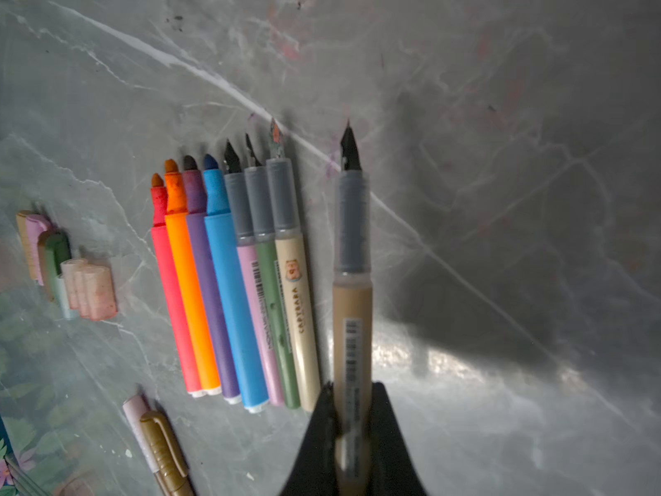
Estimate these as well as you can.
Query: What distance separates point (442, 62) from the camera?
(A) 8.5 centimeters
(B) 26.5 centimeters
(C) 15.0 centimeters
(D) 4.8 centimeters
Result: (A)
Query: Distance between the cream pen at (300, 309) and point (540, 225) please
(A) 2.4 centimeters
(B) 18.5 centimeters
(C) 9.4 centimeters
(D) 4.8 centimeters
Result: (C)
Query: How do the cream pen at (300, 309) and point (461, 36) compare, which is closer to the camera?
(A) the cream pen at (300, 309)
(B) point (461, 36)
Result: (B)
Query: What distance is point (540, 225) from the camera at?
(A) 8.1 centimeters
(B) 4.7 centimeters
Result: (A)
Query: From the camera, how far is point (326, 407)?
(A) 8.0 centimeters
(B) 4.1 centimeters
(C) 2.1 centimeters
Result: (A)
Query: Find the depth of point (193, 381).
(A) 17.2 centimeters
(B) 33.4 centimeters
Result: (A)
